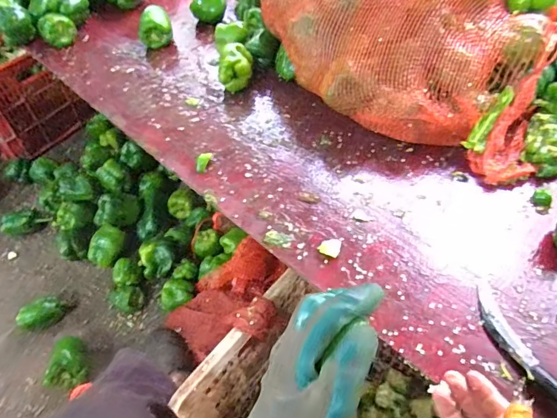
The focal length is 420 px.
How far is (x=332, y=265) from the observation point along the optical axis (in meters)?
0.561

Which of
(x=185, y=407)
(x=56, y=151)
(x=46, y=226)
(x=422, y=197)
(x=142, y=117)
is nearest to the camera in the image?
(x=185, y=407)

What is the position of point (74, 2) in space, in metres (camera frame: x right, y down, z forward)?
(-0.433, -0.439, 0.897)

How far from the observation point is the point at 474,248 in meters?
0.562

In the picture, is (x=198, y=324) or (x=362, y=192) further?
(x=198, y=324)

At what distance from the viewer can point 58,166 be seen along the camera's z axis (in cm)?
103.3

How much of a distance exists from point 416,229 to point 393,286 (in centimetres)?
9.8

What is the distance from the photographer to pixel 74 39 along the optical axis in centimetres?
88.4

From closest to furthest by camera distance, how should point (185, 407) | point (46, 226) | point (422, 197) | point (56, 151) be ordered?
point (185, 407) < point (422, 197) < point (46, 226) < point (56, 151)

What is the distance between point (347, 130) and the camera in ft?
2.361

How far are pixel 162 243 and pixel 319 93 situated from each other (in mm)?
466

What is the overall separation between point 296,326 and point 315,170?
1.189 ft

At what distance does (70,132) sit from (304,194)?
82.0 cm

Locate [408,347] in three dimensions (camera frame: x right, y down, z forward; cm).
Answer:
(15.0, 16.1, 49.0)

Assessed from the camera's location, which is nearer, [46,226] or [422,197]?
[422,197]

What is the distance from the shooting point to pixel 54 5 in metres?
0.889

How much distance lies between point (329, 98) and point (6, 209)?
83.8 centimetres

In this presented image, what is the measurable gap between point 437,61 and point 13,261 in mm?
946

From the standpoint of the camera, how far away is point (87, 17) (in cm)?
92.1

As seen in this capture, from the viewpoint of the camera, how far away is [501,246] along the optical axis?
0.564m

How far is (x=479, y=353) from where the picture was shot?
18.82 inches

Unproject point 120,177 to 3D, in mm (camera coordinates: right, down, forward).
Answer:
(-366, -73, 976)
